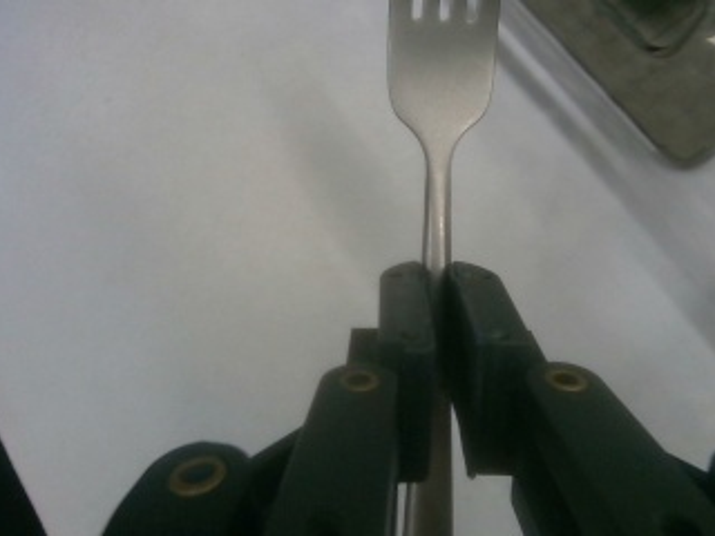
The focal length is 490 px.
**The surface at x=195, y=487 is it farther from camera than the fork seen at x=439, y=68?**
No

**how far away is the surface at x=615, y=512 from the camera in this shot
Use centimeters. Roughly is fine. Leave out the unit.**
5

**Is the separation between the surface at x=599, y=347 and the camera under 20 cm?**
Yes

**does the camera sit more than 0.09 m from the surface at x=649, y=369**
Yes

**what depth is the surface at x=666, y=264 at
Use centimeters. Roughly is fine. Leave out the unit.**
17

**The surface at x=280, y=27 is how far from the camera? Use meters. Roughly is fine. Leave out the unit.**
0.20

